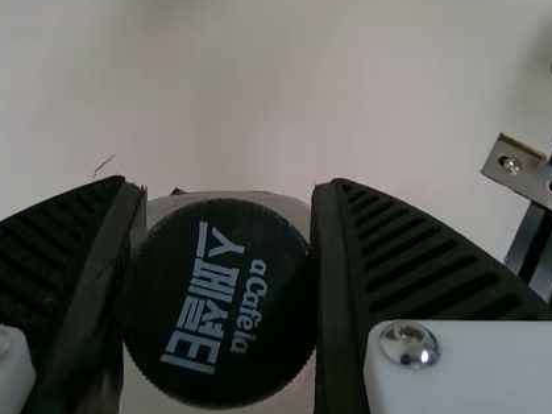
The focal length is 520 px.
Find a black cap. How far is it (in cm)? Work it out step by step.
Position in the image: (220, 285)
Endpoints: (220, 199), (220, 406)
Size in pixels = 406 - 199 = 207 px
Real size: about 3.9 cm
Depth = focal length * real size / size in pixels = 520 * 3.9 / 207 = 9.8 cm
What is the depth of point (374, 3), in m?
0.434
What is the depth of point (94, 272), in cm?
9.0
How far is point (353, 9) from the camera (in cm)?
43.1
